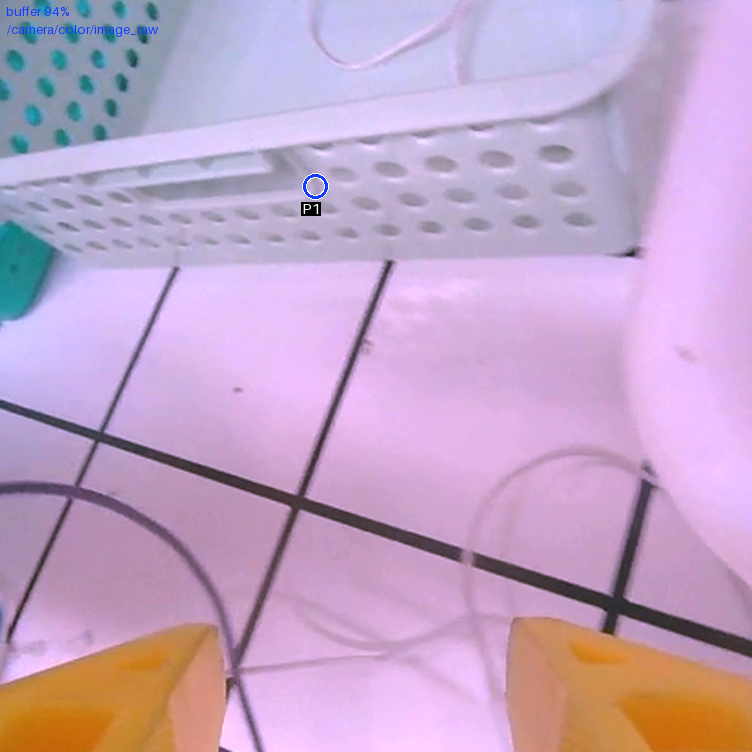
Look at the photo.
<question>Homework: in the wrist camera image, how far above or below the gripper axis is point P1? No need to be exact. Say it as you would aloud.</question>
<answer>three centimetres up</answer>
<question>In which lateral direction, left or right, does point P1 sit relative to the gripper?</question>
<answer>left</answer>
